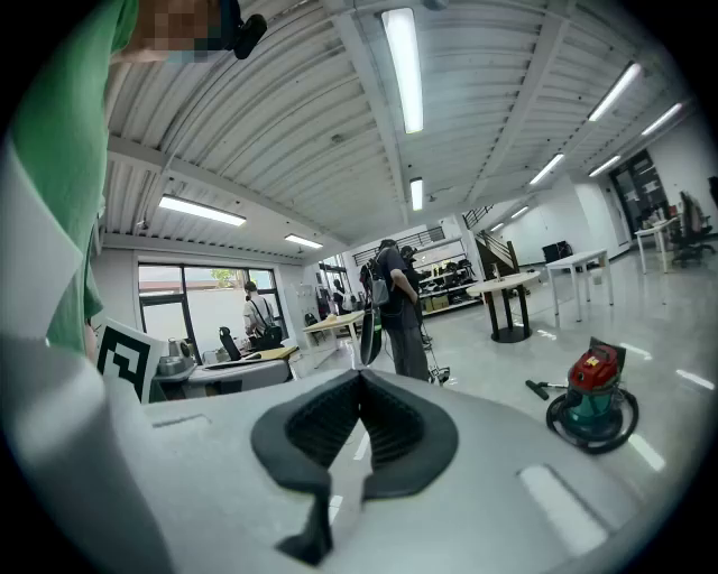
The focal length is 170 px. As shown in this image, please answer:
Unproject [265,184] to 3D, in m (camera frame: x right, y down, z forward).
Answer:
(-1.350, -1.467, 1.986)

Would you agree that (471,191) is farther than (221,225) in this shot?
Yes

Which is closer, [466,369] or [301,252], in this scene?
[466,369]

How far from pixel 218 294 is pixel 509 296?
698.5 centimetres

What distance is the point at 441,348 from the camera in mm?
2285

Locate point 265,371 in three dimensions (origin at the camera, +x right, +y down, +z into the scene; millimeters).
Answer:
(-106, 93, 162)

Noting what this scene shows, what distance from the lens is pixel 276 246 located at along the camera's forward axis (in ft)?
13.09

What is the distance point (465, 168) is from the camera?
260.1 centimetres

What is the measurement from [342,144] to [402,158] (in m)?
1.02

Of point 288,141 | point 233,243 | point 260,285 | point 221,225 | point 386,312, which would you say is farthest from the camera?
point 260,285

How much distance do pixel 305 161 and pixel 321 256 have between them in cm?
306.0

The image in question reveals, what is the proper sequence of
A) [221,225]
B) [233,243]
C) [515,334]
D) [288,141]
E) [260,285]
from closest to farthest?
[288,141], [515,334], [221,225], [233,243], [260,285]

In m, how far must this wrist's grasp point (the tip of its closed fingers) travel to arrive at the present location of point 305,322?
4.76

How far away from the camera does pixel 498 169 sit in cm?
262.6

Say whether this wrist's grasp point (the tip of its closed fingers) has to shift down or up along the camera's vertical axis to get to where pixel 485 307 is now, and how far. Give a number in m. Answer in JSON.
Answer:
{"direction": "down", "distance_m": 0.410}

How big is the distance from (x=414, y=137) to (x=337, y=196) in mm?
1582

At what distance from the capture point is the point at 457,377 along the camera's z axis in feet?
4.85

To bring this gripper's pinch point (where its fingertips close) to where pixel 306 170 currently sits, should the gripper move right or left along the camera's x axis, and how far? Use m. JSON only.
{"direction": "left", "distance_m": 0.734}

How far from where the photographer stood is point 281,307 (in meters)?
4.61

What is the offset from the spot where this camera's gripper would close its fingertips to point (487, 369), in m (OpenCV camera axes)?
(1.291, 0.774, 1.276)

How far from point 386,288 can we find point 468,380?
1238 mm

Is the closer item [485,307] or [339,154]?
[339,154]

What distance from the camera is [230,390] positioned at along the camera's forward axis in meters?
0.12

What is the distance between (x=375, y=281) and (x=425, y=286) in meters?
3.64

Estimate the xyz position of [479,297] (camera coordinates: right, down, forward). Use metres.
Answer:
(3.033, 0.247, 3.804)

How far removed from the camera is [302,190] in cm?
235.4

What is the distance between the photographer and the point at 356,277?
4.63m
